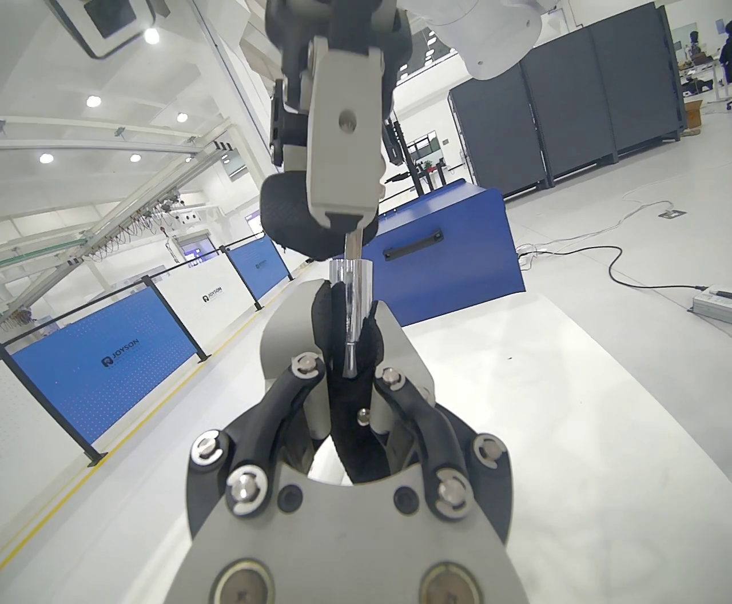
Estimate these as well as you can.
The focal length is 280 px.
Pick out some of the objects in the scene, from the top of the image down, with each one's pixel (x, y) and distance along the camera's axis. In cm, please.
dark gray partition panel: [567, 91]; 292.2 cm
dark gray partition panel: [494, 120]; 332.2 cm
blue metal box: [449, 249]; 62.3 cm
blue partition panel: [258, 261]; 499.5 cm
white partition panel: [207, 296]; 379.2 cm
blue partition panel: [94, 369]; 240.8 cm

